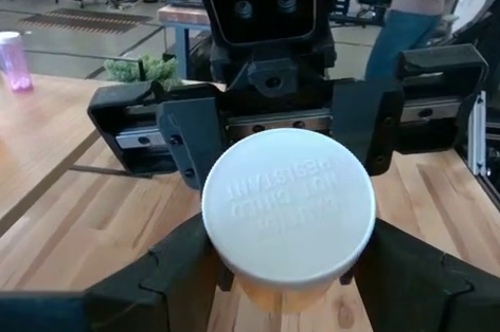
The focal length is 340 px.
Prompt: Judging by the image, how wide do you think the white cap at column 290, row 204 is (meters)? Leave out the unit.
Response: 0.044

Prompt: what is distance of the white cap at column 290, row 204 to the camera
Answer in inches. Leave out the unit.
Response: 3.5

